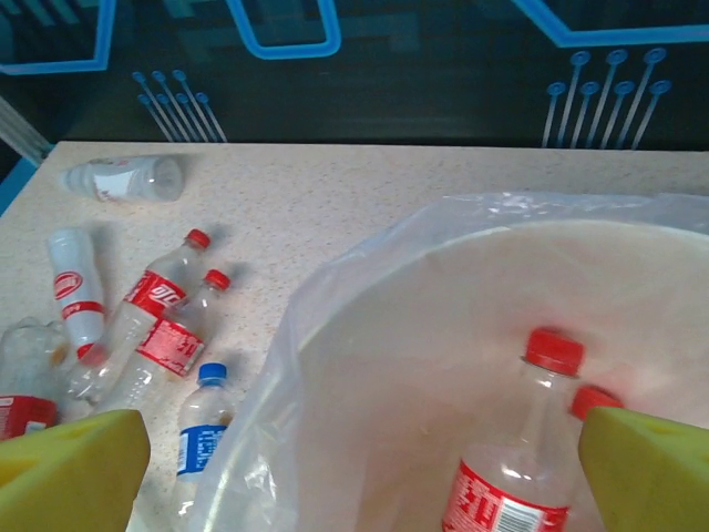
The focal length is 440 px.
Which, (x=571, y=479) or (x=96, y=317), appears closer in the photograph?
(x=571, y=479)

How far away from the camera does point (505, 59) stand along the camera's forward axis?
503 mm

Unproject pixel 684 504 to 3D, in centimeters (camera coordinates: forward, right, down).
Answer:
(6.5, 5.0, 3.6)

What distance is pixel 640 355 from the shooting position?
0.22m

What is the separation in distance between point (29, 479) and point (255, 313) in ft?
1.59

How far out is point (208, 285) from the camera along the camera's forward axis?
0.54m

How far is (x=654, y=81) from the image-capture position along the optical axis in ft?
1.59

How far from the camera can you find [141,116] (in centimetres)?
72.4

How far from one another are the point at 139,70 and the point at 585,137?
64.1cm

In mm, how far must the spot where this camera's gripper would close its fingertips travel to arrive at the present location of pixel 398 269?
92

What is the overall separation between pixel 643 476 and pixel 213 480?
0.452ft

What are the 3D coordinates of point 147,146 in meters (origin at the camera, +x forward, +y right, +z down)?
(0.765, -0.370, -0.220)

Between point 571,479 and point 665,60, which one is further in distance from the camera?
point 665,60

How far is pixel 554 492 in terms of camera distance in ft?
0.74

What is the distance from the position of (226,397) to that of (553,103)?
0.52 meters

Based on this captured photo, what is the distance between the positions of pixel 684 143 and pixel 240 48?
0.58 metres

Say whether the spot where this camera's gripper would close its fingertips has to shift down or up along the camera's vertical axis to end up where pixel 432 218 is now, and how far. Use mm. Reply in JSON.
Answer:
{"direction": "up", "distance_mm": 56}

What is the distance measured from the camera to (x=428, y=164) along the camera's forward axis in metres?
0.61

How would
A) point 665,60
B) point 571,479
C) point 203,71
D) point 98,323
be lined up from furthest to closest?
point 203,71, point 98,323, point 665,60, point 571,479

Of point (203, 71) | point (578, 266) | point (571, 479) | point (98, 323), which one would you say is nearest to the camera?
point (578, 266)

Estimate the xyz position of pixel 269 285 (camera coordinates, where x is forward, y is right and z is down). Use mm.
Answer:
(558, -111, 19)

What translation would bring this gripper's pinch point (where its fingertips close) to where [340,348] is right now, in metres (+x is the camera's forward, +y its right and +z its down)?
(0.090, -0.008, -0.002)

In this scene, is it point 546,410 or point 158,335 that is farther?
point 158,335

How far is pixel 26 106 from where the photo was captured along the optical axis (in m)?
0.77

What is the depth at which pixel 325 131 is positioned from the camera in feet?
2.16

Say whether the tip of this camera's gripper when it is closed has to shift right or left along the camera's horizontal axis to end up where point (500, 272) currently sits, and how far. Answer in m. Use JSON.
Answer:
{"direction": "right", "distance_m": 0.064}

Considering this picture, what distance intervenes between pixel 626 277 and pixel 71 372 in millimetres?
550
